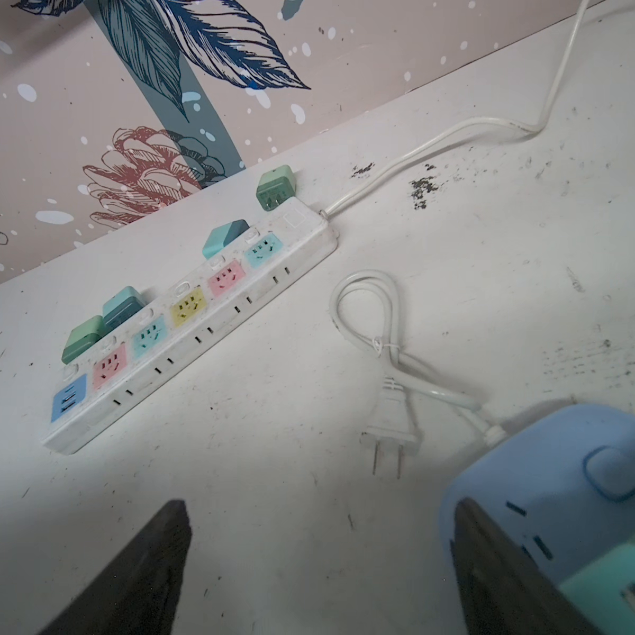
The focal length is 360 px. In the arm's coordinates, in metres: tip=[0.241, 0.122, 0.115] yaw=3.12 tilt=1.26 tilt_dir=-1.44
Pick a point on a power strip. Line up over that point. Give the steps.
Power strip: at (186, 320)
Where the gripper would land: (411, 581)
Gap right in the picture ≈ -0.157 m
Gap up in the picture ≈ 0.182 m
Picture right, in the arm's axes = (cos(yaw), sin(yaw)) = (cos(3.12), sin(3.12)) = (-1.000, 0.022)
Picture up, in the arm's axes = (-sin(yaw), cos(yaw)) = (-0.022, -1.000)
Move = gap right × picture right + gap up × picture up = -0.157 × (-1.000, 0.022) + 0.182 × (-0.022, -1.000) = (0.153, -0.185) m
Goal = tip + move = (0.241, 0.122) + (0.153, -0.185) = (0.394, -0.063) m
Length of the move = √(0.153² + (-0.185)²) = 0.240 m
Lined up before moving (within 0.02 m)? 0.240 ≥ 0.02, so no
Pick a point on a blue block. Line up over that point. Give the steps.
Blue block: at (221, 236)
Where the gripper would land: (411, 581)
Gap right in the picture ≈ -0.146 m
Gap up in the picture ≈ 0.295 m
Picture right, in the arm's axes = (cos(yaw), sin(yaw)) = (cos(3.12), sin(3.12)) = (-1.000, 0.022)
Picture up, in the arm's axes = (-sin(yaw), cos(yaw)) = (-0.022, -1.000)
Move = gap right × picture right + gap up × picture up = -0.146 × (-1.000, 0.022) + 0.295 × (-0.022, -1.000) = (0.140, -0.298) m
Goal = tip + move = (0.241, 0.122) + (0.140, -0.298) = (0.381, -0.176) m
Length of the move = √(0.140² + (-0.298)²) = 0.329 m
Lined up before moving (within 0.02 m)? 0.329 ≥ 0.02, so no
